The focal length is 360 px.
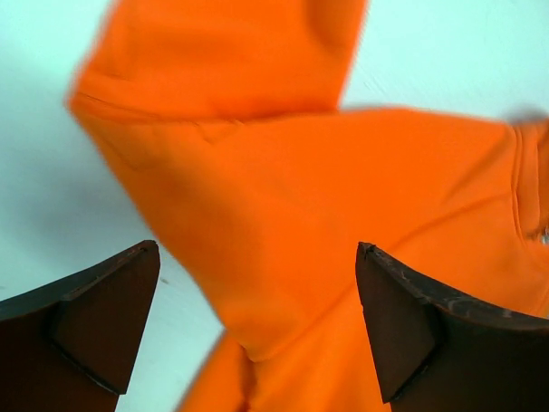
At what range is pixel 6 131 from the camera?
0.242 m

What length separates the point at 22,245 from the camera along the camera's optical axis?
0.859 ft

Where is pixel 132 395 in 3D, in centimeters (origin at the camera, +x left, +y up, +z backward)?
(12.9, -17.2, -31.7)

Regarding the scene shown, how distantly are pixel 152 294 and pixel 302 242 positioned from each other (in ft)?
0.536

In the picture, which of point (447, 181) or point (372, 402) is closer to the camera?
point (447, 181)

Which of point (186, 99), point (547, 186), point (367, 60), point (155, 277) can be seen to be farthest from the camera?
point (547, 186)

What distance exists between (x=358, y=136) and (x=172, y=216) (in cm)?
15.9

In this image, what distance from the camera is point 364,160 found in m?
0.292

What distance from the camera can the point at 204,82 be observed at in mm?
248

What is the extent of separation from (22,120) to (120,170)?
0.073m

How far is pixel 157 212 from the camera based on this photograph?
0.267 meters

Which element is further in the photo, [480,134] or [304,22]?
[480,134]

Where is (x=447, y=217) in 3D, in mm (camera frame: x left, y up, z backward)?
(-165, -11, -339)

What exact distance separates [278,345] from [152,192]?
0.169 m

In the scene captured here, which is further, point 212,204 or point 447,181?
point 447,181

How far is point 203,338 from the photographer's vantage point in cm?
32.5

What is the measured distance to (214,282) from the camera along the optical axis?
289 mm

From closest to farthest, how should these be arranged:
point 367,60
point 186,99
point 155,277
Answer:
1. point 155,277
2. point 186,99
3. point 367,60

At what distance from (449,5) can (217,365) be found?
39.1cm

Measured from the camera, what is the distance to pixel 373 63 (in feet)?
1.019

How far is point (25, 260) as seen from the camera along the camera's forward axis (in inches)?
10.42

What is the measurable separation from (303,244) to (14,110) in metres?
0.231

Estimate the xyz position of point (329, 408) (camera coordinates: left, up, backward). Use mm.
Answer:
(-55, -204, -353)
